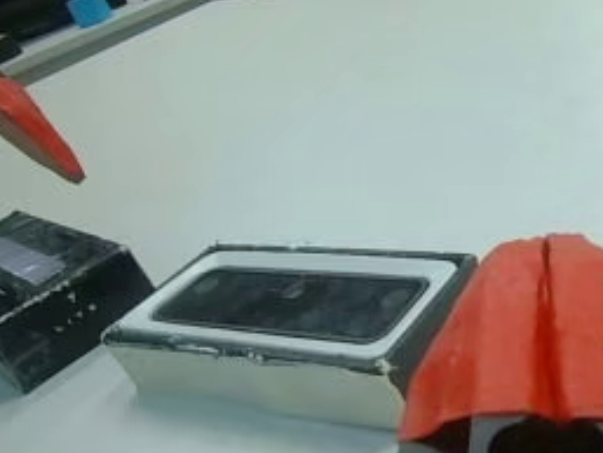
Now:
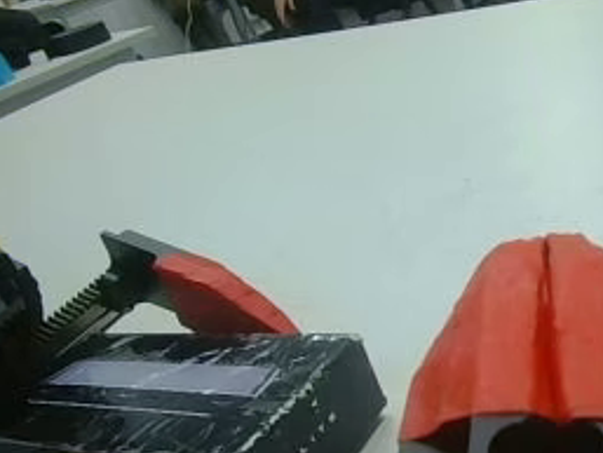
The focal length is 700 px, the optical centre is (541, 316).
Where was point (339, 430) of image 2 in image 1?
hidden
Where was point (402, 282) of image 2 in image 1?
[512, 207]
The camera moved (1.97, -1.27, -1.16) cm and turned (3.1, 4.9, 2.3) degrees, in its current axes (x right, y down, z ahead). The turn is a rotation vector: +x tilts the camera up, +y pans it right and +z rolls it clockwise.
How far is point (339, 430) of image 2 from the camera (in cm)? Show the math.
Same point in image 1: hidden, so can't triangulate
Estimated depth ≈ 19.1 cm
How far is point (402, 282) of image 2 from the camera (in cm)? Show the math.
Same point in image 1: (512, 207)
Lens distortion: small
Without the rotation = (512, 207) rotated by (-3.1, -4.9, -2.3) degrees = (448, 247)
Parallax in x = 448 − 402 = 46 px
Pixels from centre = 448 − 541 = -93 px
Depth = (focal length × move right − pixels from centre × move ahead) ÷ parallax = (700 × 1.97 − (-93) × (-1.16)) ÷ 46 = (1379 − 107.88) ÷ 46 = 1271.12 ÷ 46 = 27.6 cm
